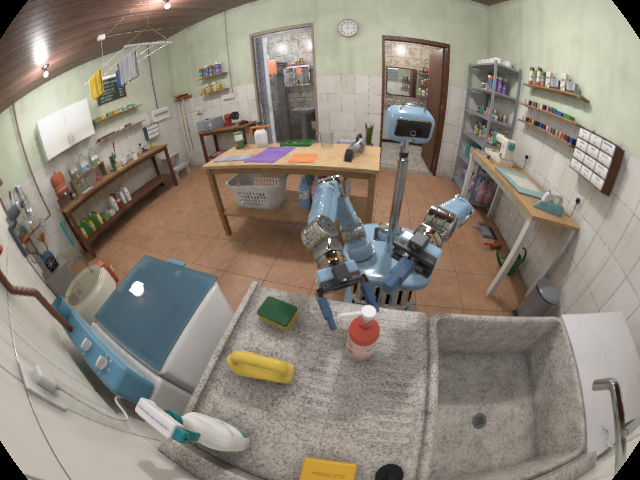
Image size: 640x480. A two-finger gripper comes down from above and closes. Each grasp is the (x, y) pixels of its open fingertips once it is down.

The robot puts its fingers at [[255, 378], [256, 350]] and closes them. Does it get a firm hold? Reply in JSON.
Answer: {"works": true}

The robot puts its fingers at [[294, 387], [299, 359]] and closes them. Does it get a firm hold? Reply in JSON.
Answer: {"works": false, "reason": "misses"}

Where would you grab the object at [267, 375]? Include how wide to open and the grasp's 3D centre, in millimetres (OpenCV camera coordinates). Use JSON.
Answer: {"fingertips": [[245, 347], [259, 380]], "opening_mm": 88, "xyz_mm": [-147, 266, 426]}

